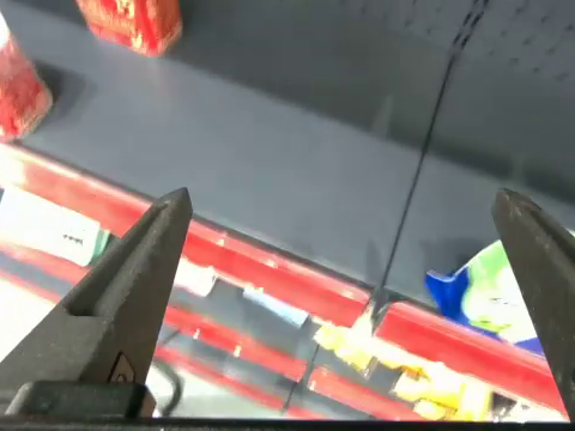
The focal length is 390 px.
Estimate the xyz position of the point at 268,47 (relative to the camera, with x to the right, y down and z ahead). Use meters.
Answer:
(-0.018, -0.171, 0.401)

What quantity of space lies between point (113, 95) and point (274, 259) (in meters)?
0.209

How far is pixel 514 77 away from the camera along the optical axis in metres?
0.416

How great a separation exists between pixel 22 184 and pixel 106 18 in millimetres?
163

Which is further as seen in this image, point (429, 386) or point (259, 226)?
point (429, 386)

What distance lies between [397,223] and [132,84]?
0.264 meters

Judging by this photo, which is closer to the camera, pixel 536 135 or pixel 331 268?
pixel 331 268

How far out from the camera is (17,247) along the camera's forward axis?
72.2 centimetres

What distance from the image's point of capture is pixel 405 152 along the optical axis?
0.352 metres

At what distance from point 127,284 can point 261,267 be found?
0.205 metres

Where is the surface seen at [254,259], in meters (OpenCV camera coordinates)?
(-0.024, 0.032, 0.293)

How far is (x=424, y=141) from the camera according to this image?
36.1 centimetres

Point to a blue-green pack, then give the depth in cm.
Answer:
(503, 293), 21.4 cm

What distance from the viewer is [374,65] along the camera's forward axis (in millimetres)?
404

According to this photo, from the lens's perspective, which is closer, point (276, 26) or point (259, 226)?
point (259, 226)

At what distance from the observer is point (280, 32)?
413mm

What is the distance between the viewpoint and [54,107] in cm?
34.5

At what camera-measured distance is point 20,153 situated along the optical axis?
0.321 metres
